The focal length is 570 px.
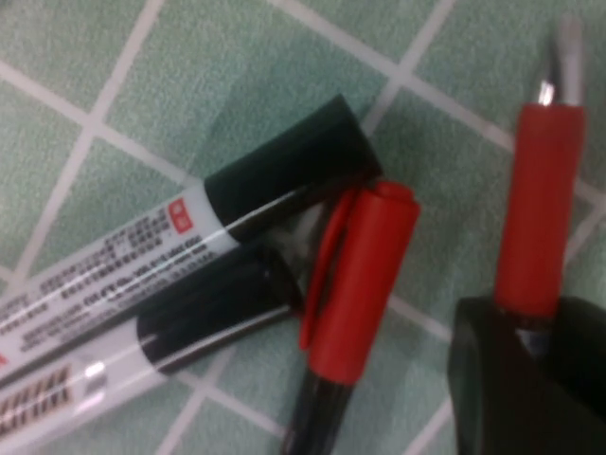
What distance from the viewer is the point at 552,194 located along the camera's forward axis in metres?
0.110

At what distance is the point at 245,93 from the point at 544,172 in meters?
0.061

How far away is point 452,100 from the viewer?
0.116 meters

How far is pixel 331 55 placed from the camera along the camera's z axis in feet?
0.381

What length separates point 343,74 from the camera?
0.383 feet

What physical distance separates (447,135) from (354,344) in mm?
47

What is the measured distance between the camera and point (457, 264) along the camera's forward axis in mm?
126

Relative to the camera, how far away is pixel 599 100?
0.390 feet

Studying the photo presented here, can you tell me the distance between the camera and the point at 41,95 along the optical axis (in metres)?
0.122

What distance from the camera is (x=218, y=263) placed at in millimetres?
117

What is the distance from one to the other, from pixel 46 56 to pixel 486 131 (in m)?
0.093

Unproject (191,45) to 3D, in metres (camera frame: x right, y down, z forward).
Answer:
(-0.021, -0.039, 0.117)

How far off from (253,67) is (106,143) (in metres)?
0.036

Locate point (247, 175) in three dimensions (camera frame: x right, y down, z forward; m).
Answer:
(-0.009, -0.011, 0.110)

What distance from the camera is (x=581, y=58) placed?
0.371 feet

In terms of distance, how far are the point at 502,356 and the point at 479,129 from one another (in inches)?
2.17

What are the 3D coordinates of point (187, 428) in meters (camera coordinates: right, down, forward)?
(-0.027, 0.048, 0.142)

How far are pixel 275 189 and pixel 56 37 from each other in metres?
0.057
